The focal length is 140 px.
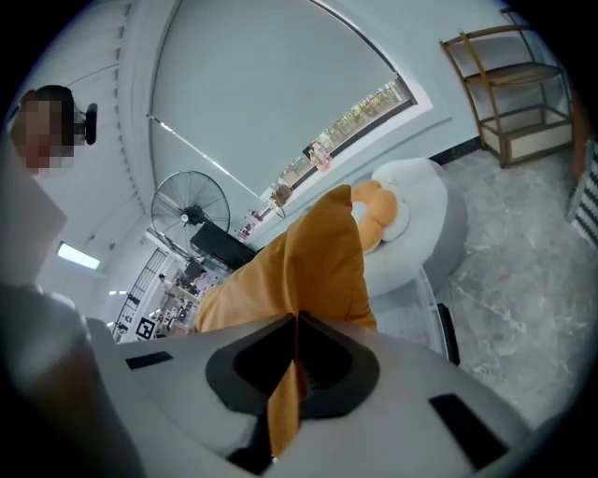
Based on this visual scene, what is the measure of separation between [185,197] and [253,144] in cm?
78.0

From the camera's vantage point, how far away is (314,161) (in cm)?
103.5

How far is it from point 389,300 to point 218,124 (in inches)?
70.27

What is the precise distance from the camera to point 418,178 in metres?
0.439

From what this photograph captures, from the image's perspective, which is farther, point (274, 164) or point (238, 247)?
point (238, 247)

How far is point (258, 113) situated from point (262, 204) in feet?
3.439

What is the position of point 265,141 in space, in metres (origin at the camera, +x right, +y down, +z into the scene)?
(-0.287, -0.904, 1.090)

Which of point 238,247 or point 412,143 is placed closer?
point 412,143

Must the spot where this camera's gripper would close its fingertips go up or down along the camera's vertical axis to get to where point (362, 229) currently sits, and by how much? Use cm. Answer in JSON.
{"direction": "up", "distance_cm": 9.4}

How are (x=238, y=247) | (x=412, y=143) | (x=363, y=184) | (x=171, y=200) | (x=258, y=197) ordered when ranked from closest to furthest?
(x=363, y=184) → (x=412, y=143) → (x=171, y=200) → (x=258, y=197) → (x=238, y=247)

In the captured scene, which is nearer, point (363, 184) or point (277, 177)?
point (363, 184)

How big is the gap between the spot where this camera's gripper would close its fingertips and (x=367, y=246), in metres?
0.395

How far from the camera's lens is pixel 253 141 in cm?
111.0

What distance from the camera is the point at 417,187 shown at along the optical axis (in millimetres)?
427

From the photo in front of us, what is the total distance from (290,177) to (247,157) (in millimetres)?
495

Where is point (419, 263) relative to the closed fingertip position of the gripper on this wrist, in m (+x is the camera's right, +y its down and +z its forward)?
(0.352, 0.009, 0.220)

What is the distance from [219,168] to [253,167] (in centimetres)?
49.8

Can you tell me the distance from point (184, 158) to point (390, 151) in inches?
89.47

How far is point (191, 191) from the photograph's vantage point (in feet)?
3.247

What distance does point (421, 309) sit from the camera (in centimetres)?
26.7

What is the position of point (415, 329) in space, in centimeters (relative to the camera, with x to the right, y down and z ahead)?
(28.7, 21.3, 25.2)

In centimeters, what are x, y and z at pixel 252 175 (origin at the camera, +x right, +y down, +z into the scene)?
(-49.9, -73.3, 143.6)

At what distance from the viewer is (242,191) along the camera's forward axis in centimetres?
166.1

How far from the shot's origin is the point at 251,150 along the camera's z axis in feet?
3.905

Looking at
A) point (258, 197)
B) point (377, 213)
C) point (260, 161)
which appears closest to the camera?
point (377, 213)

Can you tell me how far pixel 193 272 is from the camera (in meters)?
3.232

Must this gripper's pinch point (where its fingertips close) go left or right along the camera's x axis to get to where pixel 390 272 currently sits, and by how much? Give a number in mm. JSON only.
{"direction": "right", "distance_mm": 290}
